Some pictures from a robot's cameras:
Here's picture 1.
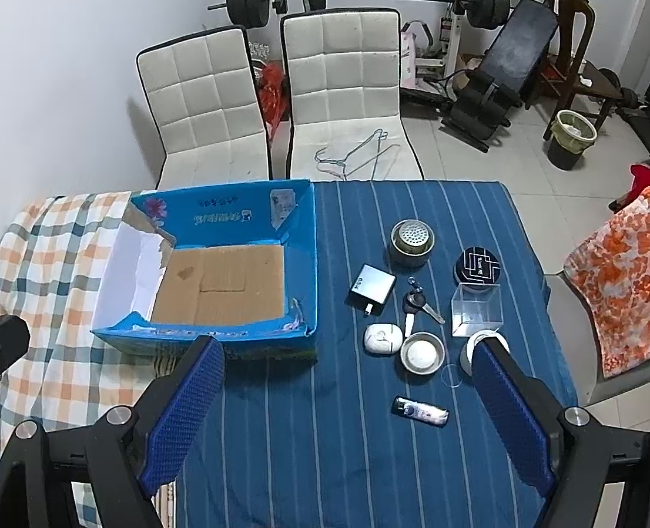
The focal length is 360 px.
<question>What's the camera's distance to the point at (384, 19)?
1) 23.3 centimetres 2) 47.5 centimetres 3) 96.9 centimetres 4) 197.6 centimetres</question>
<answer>3)</answer>
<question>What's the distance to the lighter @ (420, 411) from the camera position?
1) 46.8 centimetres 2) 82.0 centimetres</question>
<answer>1)</answer>
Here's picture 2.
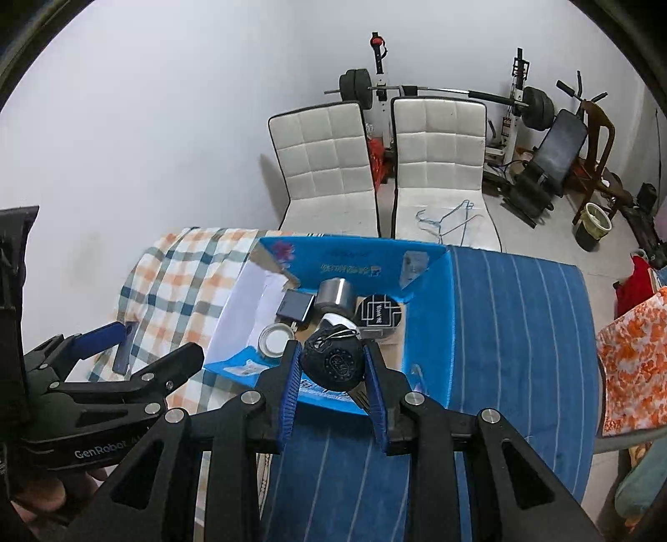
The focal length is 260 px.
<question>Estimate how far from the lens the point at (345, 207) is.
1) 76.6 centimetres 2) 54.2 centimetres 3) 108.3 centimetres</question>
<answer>3)</answer>
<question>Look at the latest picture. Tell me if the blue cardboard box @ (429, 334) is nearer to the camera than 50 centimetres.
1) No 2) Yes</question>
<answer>2)</answer>
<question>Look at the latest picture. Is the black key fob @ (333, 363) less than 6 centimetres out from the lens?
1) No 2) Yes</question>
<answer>1)</answer>
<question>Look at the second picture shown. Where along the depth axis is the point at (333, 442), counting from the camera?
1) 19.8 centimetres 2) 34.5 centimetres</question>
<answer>2)</answer>
